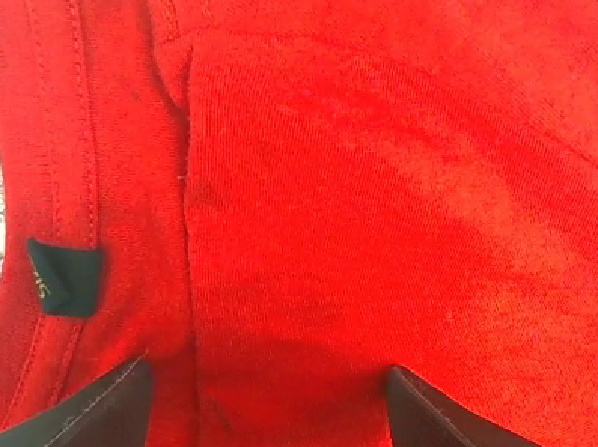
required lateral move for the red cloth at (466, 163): Right
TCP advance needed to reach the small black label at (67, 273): 0.3 inches
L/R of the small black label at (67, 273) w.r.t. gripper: Left
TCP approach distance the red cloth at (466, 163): 1.0 inches
